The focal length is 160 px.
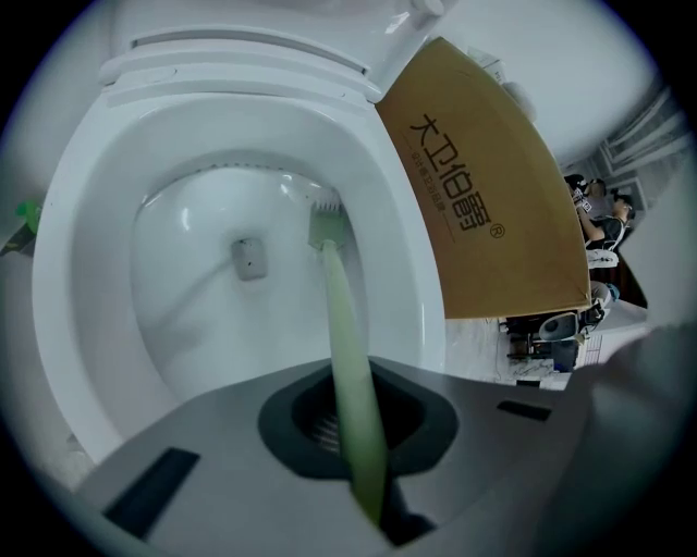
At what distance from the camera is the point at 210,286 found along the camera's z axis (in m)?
0.247

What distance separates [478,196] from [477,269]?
0.177 metres

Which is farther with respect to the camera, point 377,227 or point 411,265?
point 377,227

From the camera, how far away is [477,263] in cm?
34.9

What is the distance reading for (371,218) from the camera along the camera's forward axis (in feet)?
0.584

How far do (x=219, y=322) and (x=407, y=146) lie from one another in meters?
0.627

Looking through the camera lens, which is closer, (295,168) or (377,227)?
(377,227)

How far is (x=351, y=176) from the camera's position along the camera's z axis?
0.580 ft

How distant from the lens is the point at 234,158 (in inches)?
6.41

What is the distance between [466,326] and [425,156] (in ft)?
4.049

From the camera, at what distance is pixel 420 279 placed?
0.151 m

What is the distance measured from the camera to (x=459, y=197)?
1.093 feet

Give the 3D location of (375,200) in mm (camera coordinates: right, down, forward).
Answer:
(27, -86, 168)

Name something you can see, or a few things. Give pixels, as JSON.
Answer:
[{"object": "pale green toilet brush", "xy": [344, 349]}, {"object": "toilet bowl", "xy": [94, 284]}]

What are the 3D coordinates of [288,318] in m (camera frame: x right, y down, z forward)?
(-0.124, 0.078, 0.311)

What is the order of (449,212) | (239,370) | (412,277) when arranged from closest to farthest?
(412,277)
(239,370)
(449,212)

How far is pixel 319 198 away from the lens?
22.0 centimetres

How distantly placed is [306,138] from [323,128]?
0.025 m
